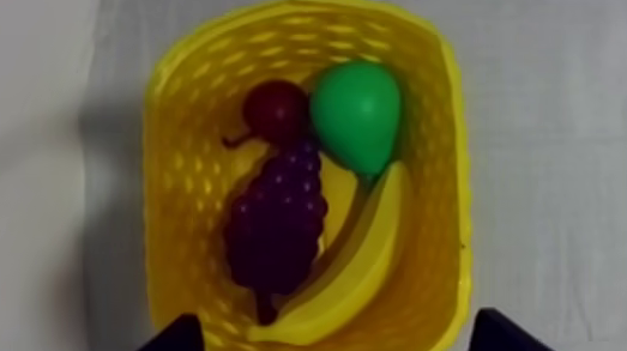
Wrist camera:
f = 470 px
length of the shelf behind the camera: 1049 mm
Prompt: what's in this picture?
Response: a yellow basket seen from above with toy-looking fruit inside, including a banana, a bunch of purple grapes, a green pear and a small dark red fruit.

Prompt: Estimate depth: the grapes @ x=277, y=228.
Response: Around 316 mm.

Prompt: nearer the camera? the basket @ x=451, y=258 or the pear @ x=357, y=114
Response: The basket.

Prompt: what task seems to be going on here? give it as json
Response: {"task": "picking fruit from or placing fruit into a basket"}

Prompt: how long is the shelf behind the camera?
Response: 1049 mm

